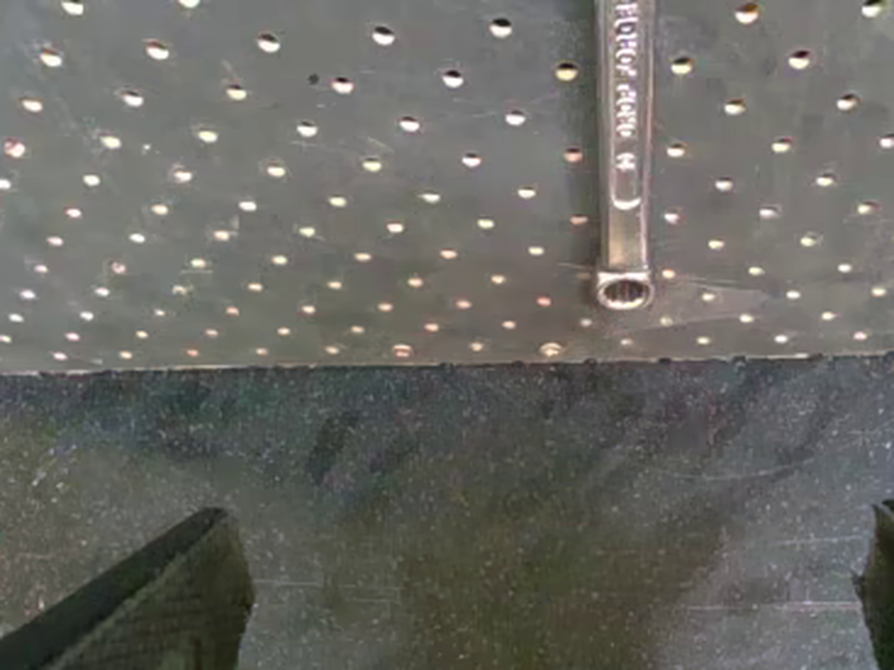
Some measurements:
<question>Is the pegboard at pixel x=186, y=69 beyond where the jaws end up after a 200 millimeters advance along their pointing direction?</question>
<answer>nope</answer>
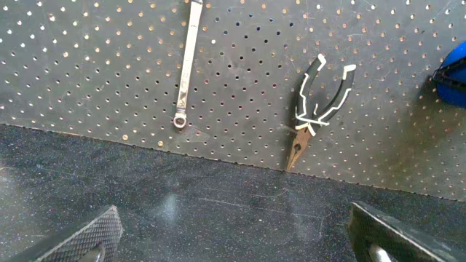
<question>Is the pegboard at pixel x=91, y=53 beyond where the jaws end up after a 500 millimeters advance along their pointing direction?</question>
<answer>nope</answer>
